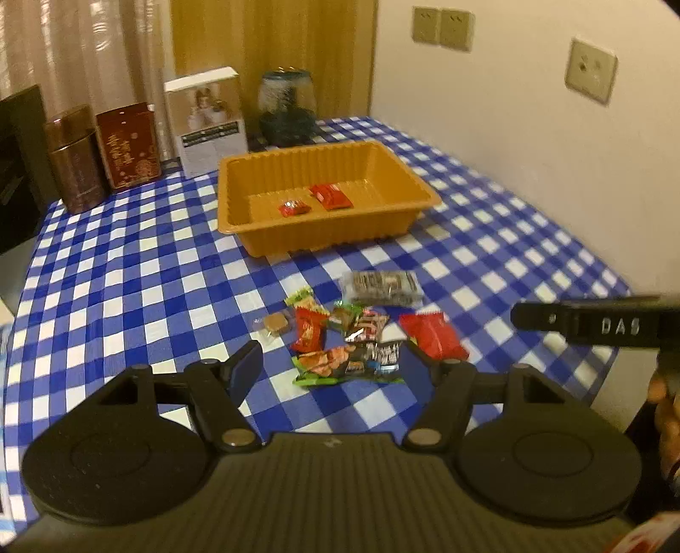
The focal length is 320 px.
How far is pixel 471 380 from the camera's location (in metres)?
0.084

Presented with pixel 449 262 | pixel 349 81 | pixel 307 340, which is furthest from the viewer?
pixel 349 81

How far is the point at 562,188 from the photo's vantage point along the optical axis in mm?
433

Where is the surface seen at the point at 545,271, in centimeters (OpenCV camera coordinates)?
(30.5, 0.3, 37.6)

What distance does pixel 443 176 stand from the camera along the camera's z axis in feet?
1.855

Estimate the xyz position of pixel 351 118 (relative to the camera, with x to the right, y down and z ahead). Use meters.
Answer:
(0.054, -0.415, 0.806)

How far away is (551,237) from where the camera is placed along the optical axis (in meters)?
0.437

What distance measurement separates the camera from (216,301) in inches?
13.20

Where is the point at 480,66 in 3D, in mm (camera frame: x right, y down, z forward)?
(290, -394, 474)

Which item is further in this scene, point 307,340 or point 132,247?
point 132,247

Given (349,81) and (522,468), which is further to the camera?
(349,81)

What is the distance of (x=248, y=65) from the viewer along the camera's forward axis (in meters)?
0.579

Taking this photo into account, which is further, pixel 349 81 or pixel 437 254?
pixel 349 81

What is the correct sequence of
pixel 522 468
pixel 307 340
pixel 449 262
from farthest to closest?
pixel 449 262, pixel 307 340, pixel 522 468

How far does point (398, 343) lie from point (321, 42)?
0.705 m

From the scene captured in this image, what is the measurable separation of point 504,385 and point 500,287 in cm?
31.8

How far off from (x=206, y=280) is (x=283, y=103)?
40.9 centimetres

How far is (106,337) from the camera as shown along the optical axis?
0.281 m

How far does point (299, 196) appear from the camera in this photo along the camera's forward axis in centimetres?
49.5

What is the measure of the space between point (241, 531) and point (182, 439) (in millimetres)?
27

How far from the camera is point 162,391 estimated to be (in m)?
0.082

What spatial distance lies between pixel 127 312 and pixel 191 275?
3.73 inches

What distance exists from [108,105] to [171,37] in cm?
94.6
